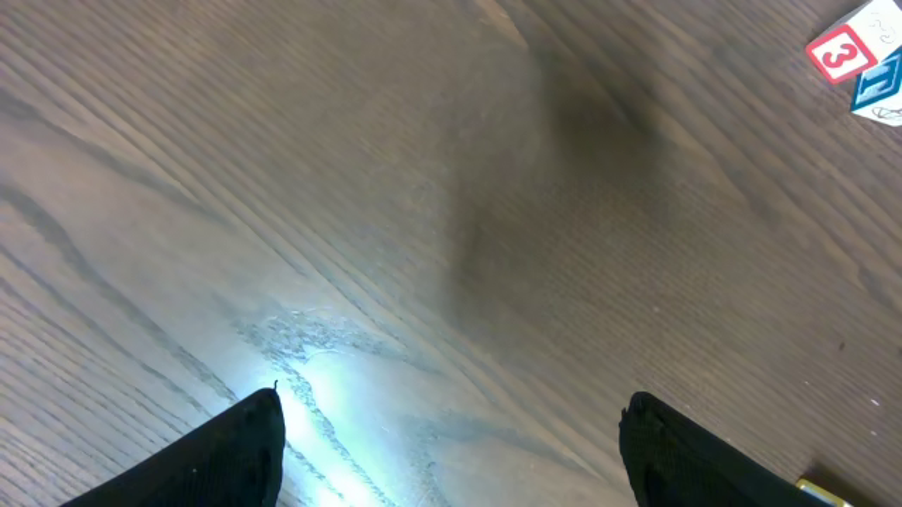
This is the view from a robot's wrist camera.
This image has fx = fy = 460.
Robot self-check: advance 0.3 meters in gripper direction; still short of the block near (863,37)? Nope.
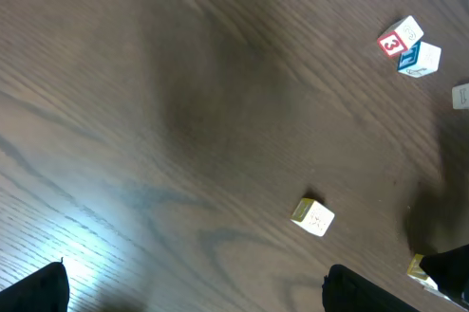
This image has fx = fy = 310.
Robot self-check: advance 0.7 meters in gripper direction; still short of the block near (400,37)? Nope.
